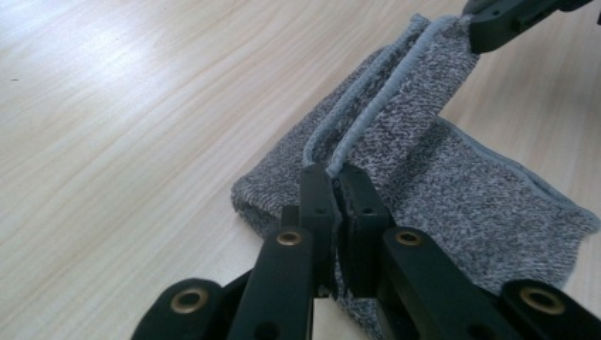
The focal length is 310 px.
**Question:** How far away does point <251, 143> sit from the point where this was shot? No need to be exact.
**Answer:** ~8 in.

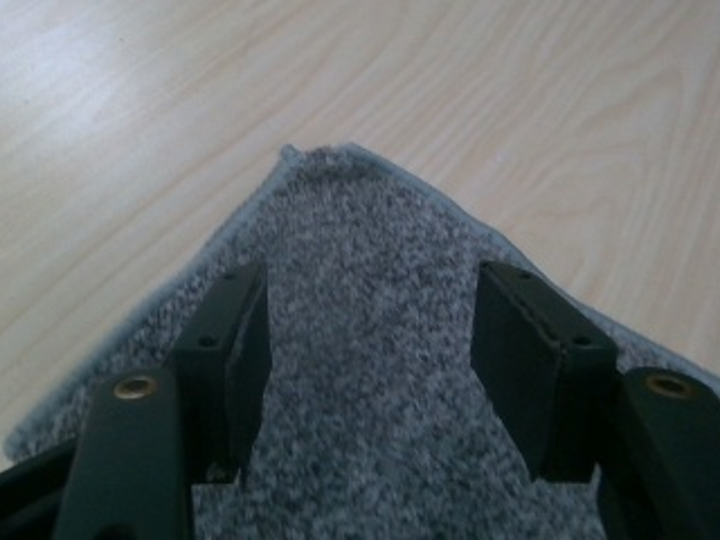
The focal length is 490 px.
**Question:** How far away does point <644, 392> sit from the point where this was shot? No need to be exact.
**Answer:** ~3 in.

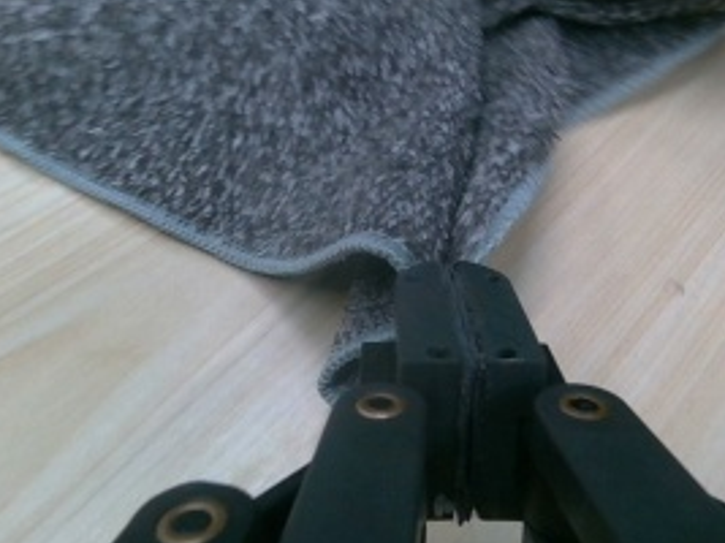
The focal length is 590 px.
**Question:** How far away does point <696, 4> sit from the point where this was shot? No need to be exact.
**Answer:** ~8 in.

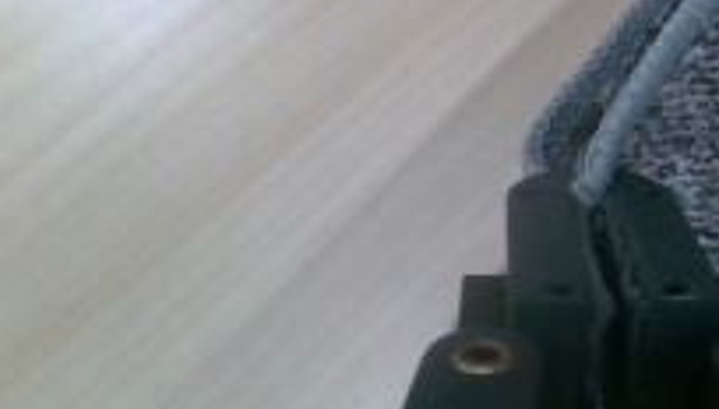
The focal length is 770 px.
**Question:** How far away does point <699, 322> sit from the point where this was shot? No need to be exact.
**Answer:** ~3 in.

